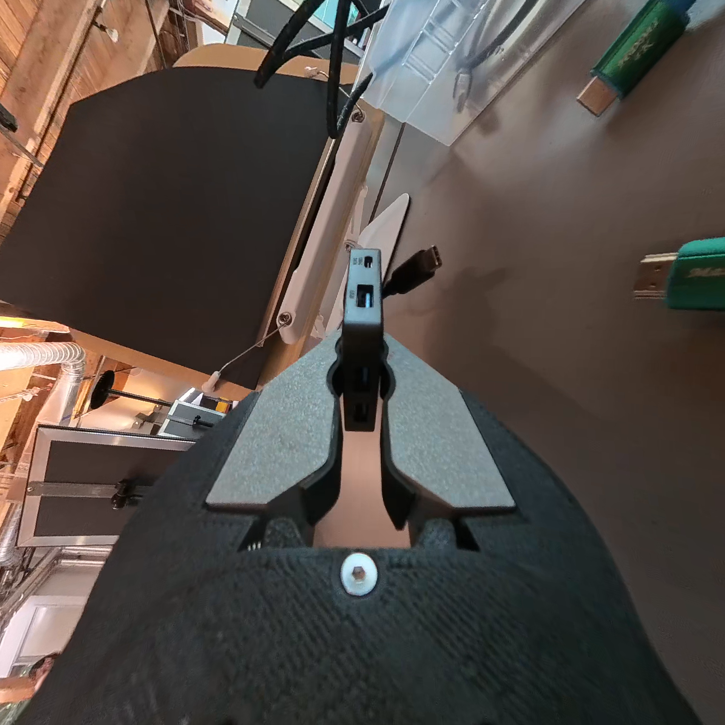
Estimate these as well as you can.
the point at <167, 430> depth (from camera): 67.3 in.
proximity winner the point at <26, 79> vs the point at <258, 461>: The point at <258, 461>.
camera distance the point at <75, 620> minus the point at <383, 282>: 179.8 in.
lens-to-point at <460, 300> distance: 8.0 in.
